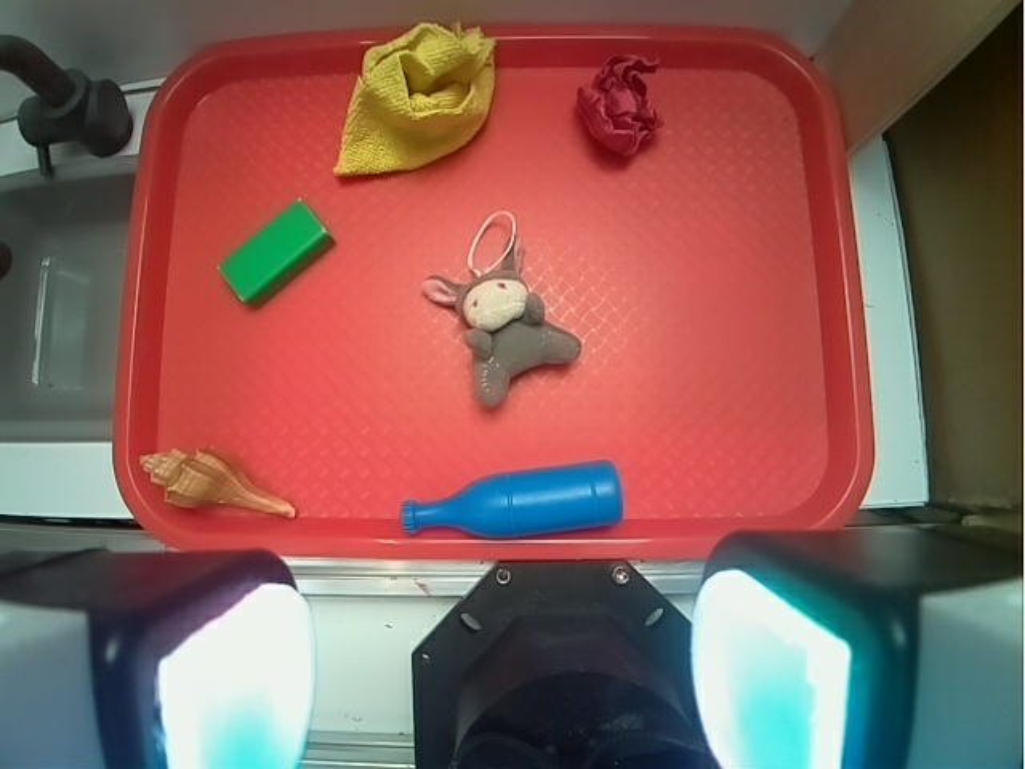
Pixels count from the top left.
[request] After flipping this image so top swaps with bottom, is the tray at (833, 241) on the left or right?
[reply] Right
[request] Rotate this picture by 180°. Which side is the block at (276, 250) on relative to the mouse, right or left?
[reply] Right
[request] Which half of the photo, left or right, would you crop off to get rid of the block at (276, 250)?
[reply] Left
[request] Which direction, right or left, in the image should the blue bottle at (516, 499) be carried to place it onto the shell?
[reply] Left
